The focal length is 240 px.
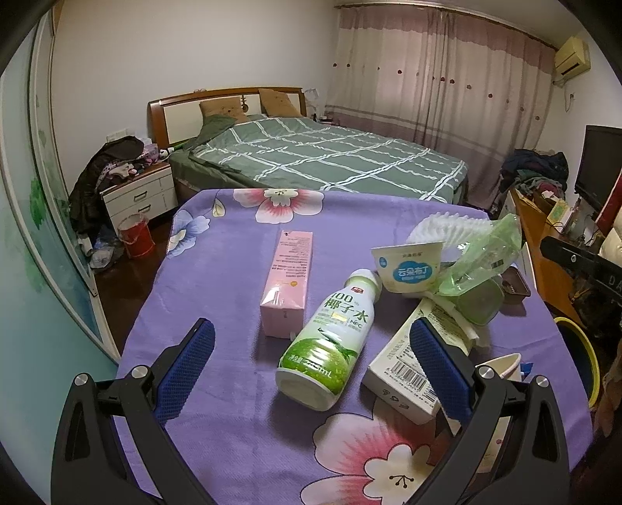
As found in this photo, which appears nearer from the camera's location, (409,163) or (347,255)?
(347,255)

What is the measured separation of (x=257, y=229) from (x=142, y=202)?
5.175 ft

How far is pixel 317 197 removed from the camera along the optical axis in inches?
17.13

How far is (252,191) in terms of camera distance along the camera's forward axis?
435 mm

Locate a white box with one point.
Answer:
[412, 365]

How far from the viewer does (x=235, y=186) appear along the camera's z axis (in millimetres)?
1135

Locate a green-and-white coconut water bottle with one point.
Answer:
(331, 338)

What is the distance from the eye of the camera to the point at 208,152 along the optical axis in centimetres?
141.3

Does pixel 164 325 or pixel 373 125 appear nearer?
pixel 164 325

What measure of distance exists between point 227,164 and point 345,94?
100.33 inches

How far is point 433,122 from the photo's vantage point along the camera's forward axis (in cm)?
229.6

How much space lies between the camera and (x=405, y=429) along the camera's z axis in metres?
0.153

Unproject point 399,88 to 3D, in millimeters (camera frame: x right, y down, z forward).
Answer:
(1146, -2118, 2329)

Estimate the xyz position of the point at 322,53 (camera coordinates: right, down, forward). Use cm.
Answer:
(19.0, -278.5, 240.9)

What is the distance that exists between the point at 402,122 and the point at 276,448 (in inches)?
128.32

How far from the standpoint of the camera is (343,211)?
428 millimetres

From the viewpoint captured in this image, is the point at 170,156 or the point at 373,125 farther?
the point at 373,125

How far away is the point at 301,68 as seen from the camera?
2.352m

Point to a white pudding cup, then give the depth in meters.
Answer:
(408,268), 0.233 meters

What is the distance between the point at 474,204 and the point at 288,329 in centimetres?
304.3

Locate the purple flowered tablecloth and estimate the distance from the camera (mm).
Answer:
(218, 272), 297 mm

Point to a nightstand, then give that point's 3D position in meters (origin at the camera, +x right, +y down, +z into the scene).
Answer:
(140, 194), at (-1.216, -0.440, 1.376)

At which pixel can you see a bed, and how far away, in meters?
(323, 155), 1.380 meters
